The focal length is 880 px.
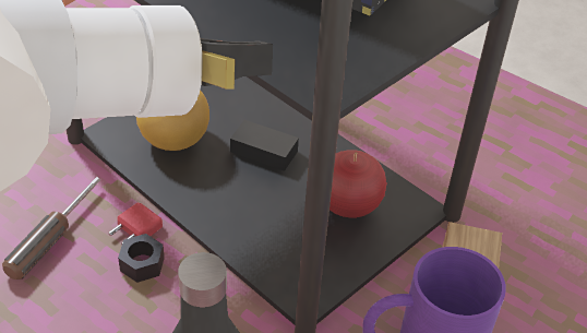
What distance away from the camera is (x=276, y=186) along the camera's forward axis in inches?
35.73

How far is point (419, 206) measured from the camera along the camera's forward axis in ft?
2.940

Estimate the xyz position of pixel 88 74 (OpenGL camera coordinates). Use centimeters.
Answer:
(-11.7, 5.2, -49.7)

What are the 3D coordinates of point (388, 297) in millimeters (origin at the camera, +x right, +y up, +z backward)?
(76, -105, -708)

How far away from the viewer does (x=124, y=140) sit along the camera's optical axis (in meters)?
0.947

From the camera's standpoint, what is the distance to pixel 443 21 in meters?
0.702

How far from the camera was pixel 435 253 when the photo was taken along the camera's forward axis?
72.7 centimetres

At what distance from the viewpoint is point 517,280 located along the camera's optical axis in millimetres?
844

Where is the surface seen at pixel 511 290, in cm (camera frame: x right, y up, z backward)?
(20.3, -11.7, -83.4)

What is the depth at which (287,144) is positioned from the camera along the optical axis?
3.032 feet

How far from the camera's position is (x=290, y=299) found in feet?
2.639

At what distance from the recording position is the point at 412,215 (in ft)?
2.911
